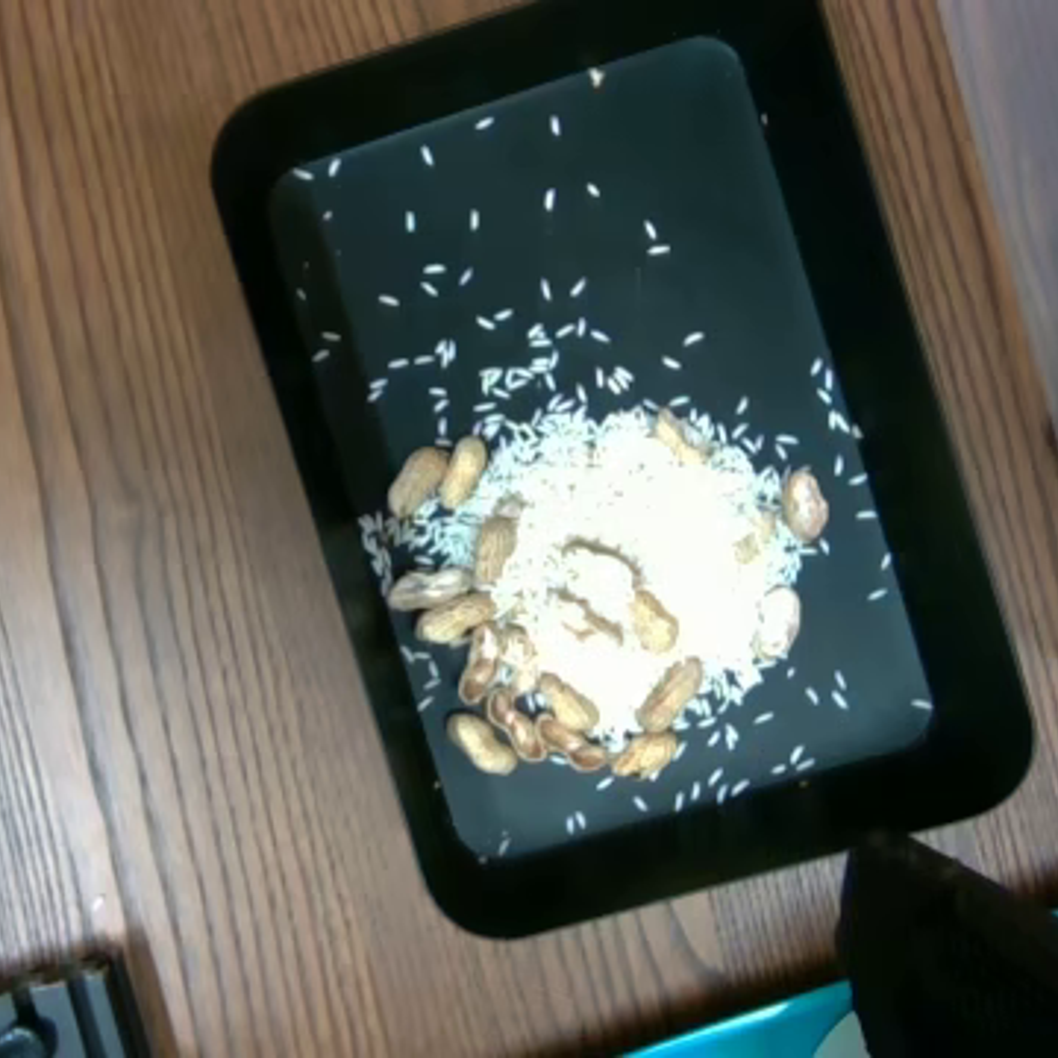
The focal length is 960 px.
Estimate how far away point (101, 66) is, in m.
0.330
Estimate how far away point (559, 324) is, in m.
0.320
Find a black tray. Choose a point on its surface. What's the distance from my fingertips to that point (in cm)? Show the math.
Where the fingertips would meet: pixel (380, 869), depth: about 9.5 cm
Black tray: pixel (718, 69), depth: about 31.5 cm
Forward = object depth - fingertip depth = 31.5 - 9.5 = 22.0 cm
Right of the fingertips: about 11.0 cm
Down from the fingertips: about -18.7 cm
Distance = sqrt(forward^2 + right^2 + down^2) = sqrt(22.0^2 + 11.0^2 + (-18.7)^2) = 30.9 cm
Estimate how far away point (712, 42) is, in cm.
31.4
